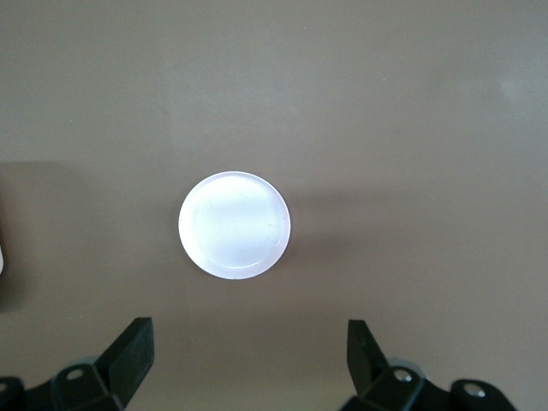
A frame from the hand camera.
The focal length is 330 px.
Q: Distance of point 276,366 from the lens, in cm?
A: Roughly 62.2cm from the viewpoint.
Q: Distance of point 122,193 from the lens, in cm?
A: Roughly 55.3cm from the viewpoint.
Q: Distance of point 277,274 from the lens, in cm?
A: Roughly 58.8cm from the viewpoint.
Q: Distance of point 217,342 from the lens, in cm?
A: Roughly 60.9cm from the viewpoint.
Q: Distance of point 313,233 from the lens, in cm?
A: Roughly 57.7cm from the viewpoint.
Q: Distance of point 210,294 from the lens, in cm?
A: Roughly 59.2cm from the viewpoint.
